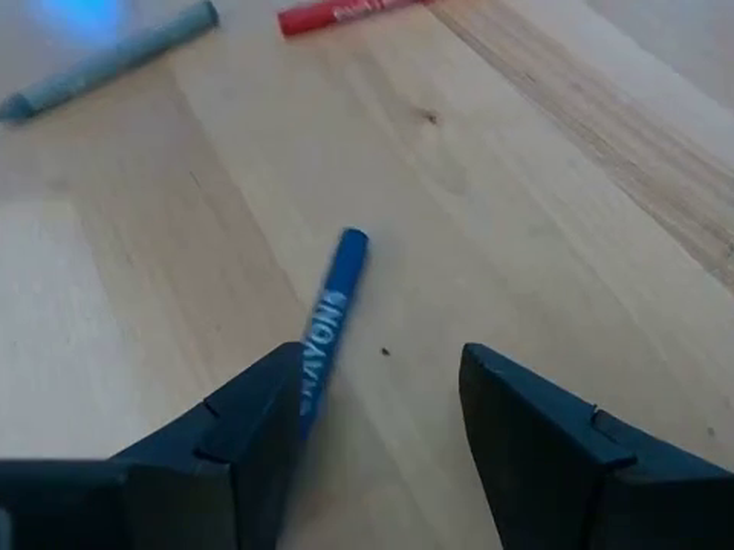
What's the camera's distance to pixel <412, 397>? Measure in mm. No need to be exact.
Measured from the camera, pixel <412, 397> is 117mm away.
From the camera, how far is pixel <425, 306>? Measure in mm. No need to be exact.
The distance from the camera to pixel <425, 306> is 128mm.
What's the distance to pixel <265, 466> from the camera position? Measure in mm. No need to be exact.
In this image, the depth of pixel <265, 466> is roughly 70mm.
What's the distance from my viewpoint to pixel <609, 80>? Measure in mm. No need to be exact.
The camera sees pixel <609, 80> at a depth of 163mm.
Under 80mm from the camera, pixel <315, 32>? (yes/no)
no
